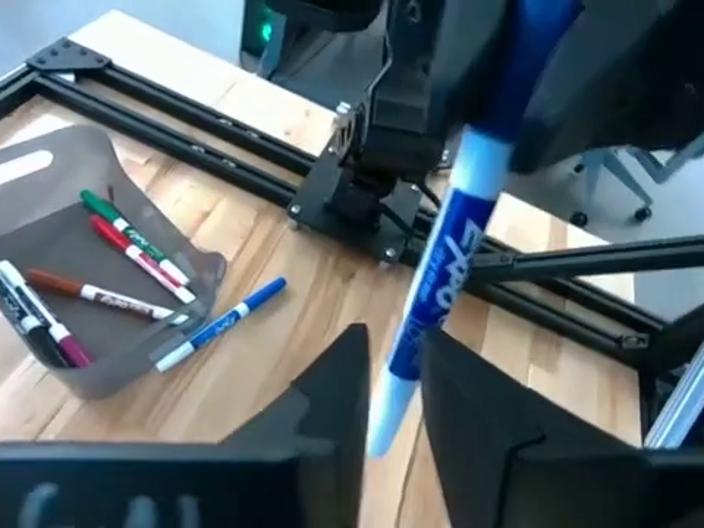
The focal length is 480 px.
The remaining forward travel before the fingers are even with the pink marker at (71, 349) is 22 centimetres.
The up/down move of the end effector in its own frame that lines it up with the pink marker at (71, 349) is 13 centimetres down.
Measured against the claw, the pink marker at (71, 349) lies left.
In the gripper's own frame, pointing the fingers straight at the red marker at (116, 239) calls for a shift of 23 centimetres to the left and 6 centimetres down.
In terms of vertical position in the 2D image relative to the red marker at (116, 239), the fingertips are further down.
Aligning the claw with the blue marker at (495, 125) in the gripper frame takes 2 centimetres to the right and 5 centimetres up.
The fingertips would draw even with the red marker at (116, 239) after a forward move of 31 centimetres.
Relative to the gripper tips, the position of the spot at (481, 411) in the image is lower.
